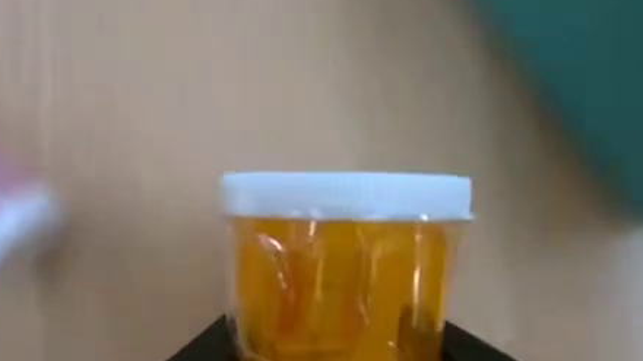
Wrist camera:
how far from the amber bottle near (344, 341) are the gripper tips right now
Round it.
Approx. 3 centimetres

